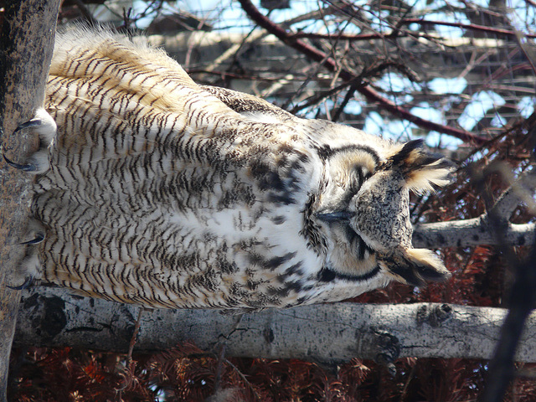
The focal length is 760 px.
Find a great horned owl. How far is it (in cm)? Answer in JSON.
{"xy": [214, 189], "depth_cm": 78.5}
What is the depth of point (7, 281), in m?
0.812
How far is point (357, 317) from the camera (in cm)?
91.9
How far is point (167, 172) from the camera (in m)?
0.793
